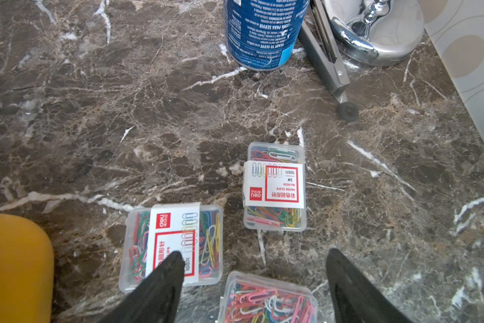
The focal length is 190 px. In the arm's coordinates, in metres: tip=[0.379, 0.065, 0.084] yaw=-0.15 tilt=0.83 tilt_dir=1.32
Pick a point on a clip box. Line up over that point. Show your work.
Clip box: pixel (267, 298)
Spot straight below the gripper: (247, 248)
Offset right in the picture ~ 0.014 m
Offset up in the picture ~ -0.029 m
Picture right, in the arm's axes = (cos(yaw), sin(yaw)) = (cos(-0.15), sin(-0.15)) = (0.989, -0.149)
Picture up, in the arm's axes = (-sin(yaw), cos(yaw)) = (0.149, 0.989)
Move = offset right * picture right + offset up * picture up = 0.014 * (0.989, -0.149) + (-0.029) * (0.149, 0.989) = (0.010, -0.031) m
Target = tip + move = (0.379, 0.065) + (0.010, -0.031) = (0.389, 0.034) m
Length of the move = sqrt(0.010**2 + (-0.031)**2) = 0.033 m
Lined up before the move (within 0.02 m)? 0.033 >= 0.02, so no
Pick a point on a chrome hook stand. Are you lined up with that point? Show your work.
Chrome hook stand: pixel (376, 31)
Spot straight below the gripper: (247, 248)
Offset right in the picture ~ 0.157 m
Offset up in the picture ~ 0.232 m
Picture right, in the arm's axes = (cos(yaw), sin(yaw)) = (cos(-0.15), sin(-0.15)) = (0.989, -0.149)
Picture up, in the arm's axes = (-sin(yaw), cos(yaw)) = (0.149, 0.989)
Move = offset right * picture right + offset up * picture up = 0.157 * (0.989, -0.149) + 0.232 * (0.149, 0.989) = (0.190, 0.206) m
Target = tip + move = (0.379, 0.065) + (0.190, 0.206) = (0.569, 0.271) m
Length of the move = sqrt(0.190**2 + 0.206**2) = 0.280 m
Lined up (within 0.02 m)? 0.280 >= 0.02, so no
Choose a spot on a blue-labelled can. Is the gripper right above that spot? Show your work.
Blue-labelled can: pixel (263, 26)
Spot straight below the gripper: (247, 248)
Offset right in the picture ~ 0.008 m
Offset up in the picture ~ 0.174 m
Picture right, in the arm's axes = (cos(yaw), sin(yaw)) = (cos(-0.15), sin(-0.15)) = (0.989, -0.149)
Picture up, in the arm's axes = (-sin(yaw), cos(yaw)) = (0.149, 0.989)
Move = offset right * picture right + offset up * picture up = 0.008 * (0.989, -0.149) + 0.174 * (0.149, 0.989) = (0.034, 0.171) m
Target = tip + move = (0.379, 0.065) + (0.034, 0.171) = (0.413, 0.236) m
Length of the move = sqrt(0.034**2 + 0.171**2) = 0.174 m
Lined up (within 0.02 m)? 0.174 >= 0.02, so no
